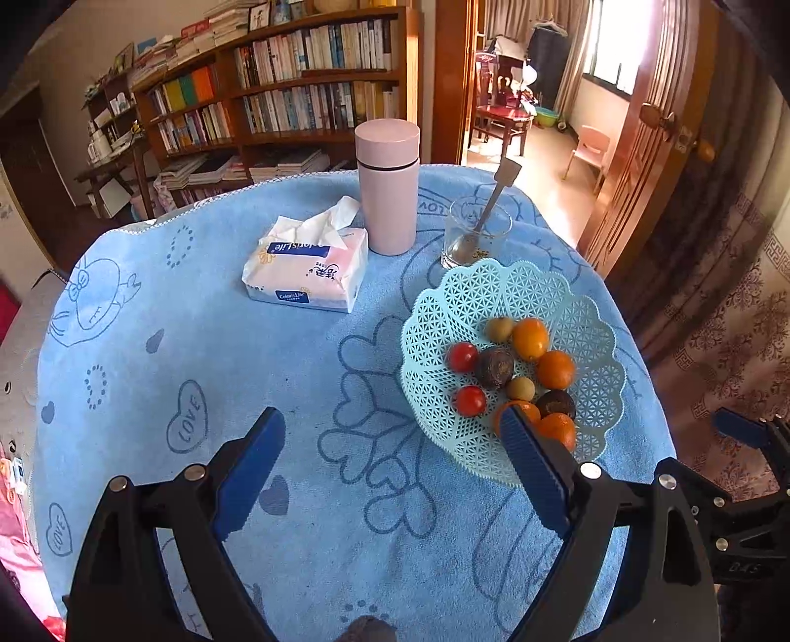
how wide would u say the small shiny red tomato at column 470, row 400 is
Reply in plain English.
My estimate is 2.7 cm.
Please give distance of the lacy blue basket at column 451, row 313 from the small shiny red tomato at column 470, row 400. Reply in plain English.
Looks like 8.8 cm.
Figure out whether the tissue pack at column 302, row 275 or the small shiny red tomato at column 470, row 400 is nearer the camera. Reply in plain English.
Should be the small shiny red tomato.
